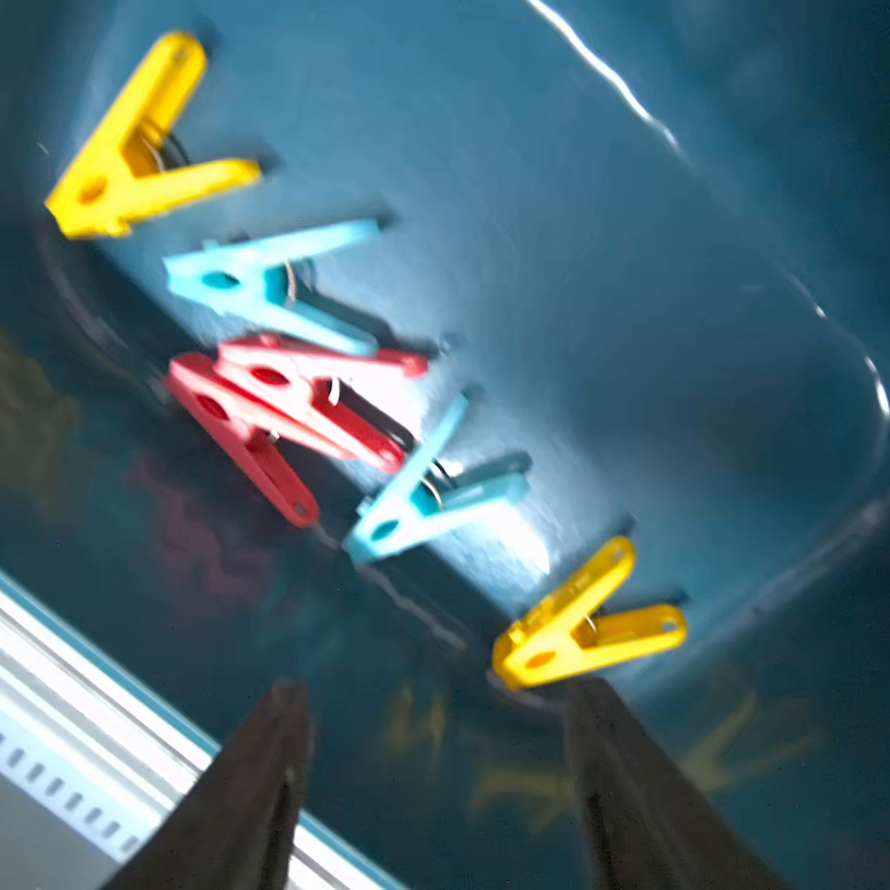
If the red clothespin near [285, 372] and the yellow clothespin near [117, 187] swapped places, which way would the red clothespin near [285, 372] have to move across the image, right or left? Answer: left
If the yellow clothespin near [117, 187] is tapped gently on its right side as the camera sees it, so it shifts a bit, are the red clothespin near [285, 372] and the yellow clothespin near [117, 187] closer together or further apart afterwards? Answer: further apart
